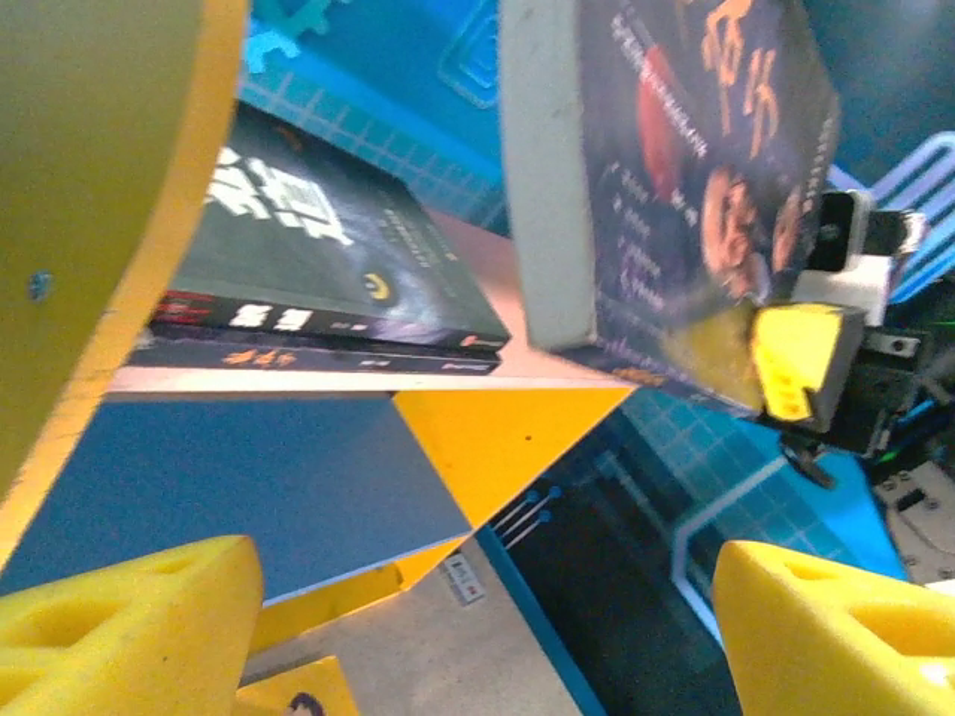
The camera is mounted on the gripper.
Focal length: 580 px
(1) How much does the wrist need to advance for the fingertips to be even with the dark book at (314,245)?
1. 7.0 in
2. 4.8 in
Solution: 1.
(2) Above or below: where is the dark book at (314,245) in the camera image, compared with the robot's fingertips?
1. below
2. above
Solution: 2.
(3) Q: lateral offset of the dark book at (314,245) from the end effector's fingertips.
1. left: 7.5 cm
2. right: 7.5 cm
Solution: 1.
